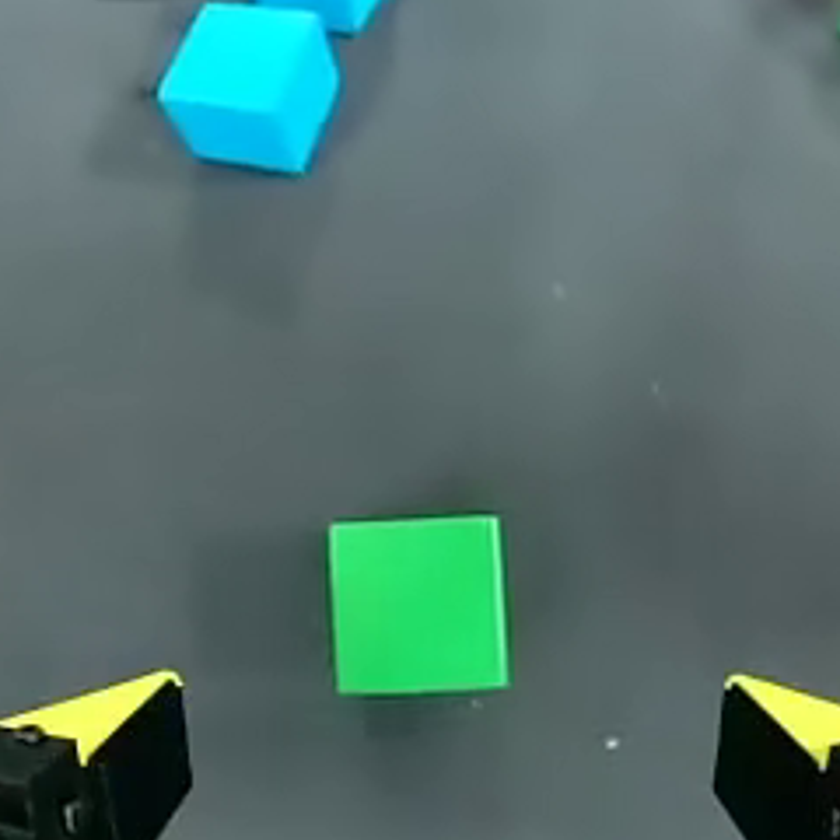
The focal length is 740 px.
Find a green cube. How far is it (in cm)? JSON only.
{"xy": [421, 628], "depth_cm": 12.2}
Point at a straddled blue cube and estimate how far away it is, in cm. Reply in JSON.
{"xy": [250, 89], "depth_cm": 14.5}
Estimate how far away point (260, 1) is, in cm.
17.3
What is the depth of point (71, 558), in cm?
15.5
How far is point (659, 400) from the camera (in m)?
0.16
